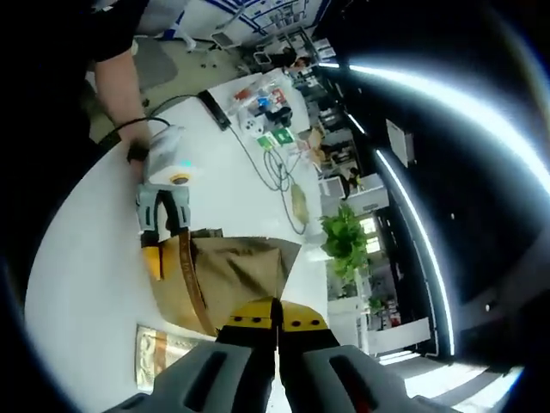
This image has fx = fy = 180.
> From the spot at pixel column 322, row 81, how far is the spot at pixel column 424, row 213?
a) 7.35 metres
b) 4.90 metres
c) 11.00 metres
b
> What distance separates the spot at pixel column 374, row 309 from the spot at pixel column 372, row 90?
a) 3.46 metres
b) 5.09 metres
b
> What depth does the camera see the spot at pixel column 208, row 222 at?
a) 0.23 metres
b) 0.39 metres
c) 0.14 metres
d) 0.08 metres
b
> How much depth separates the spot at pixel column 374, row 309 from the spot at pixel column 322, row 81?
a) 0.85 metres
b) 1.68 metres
b
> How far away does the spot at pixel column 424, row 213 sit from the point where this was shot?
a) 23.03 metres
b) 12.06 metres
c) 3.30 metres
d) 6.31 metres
c
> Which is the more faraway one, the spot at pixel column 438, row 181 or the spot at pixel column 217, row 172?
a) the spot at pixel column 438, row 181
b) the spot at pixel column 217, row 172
a
